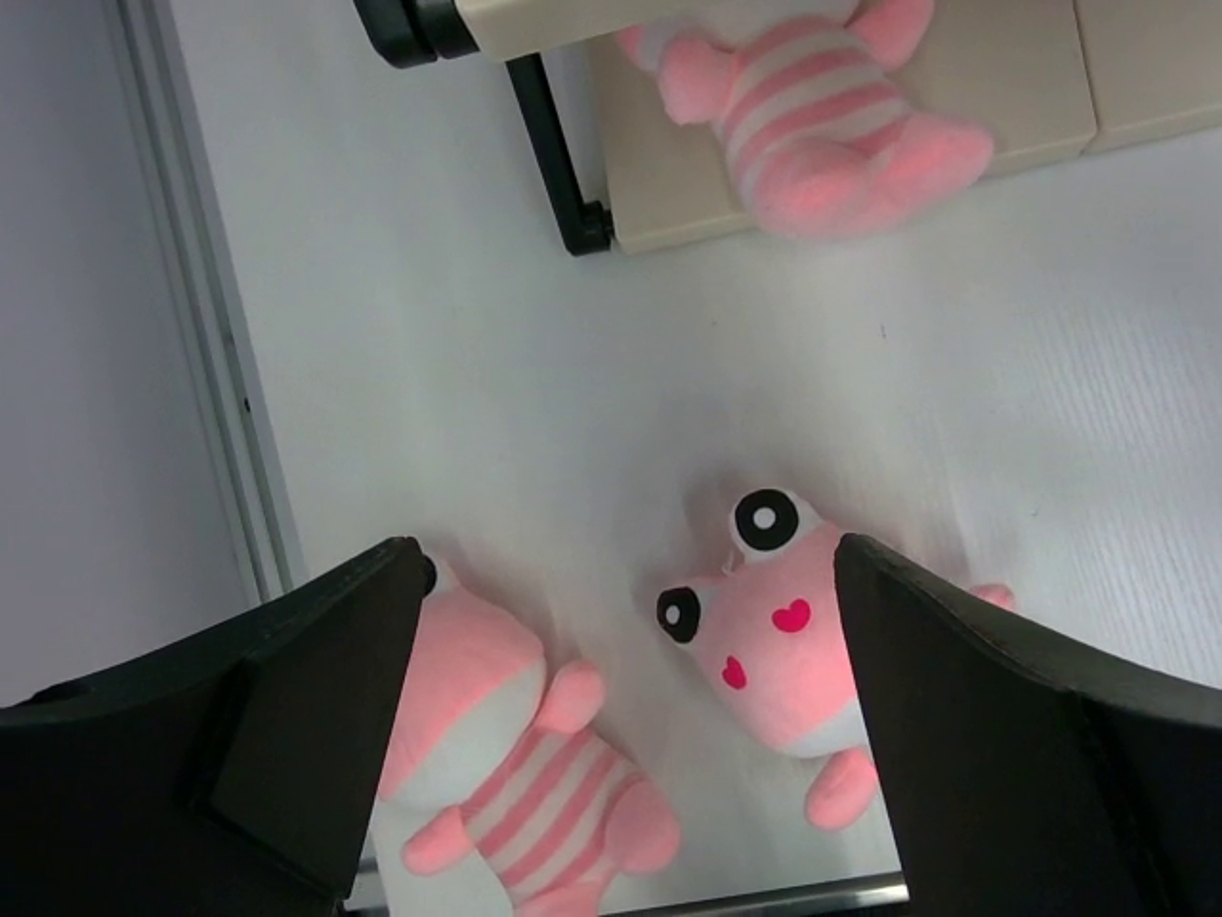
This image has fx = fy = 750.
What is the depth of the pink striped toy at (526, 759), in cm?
37.7
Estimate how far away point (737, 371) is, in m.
0.40
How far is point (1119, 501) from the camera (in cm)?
36.5
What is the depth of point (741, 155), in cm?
30.3
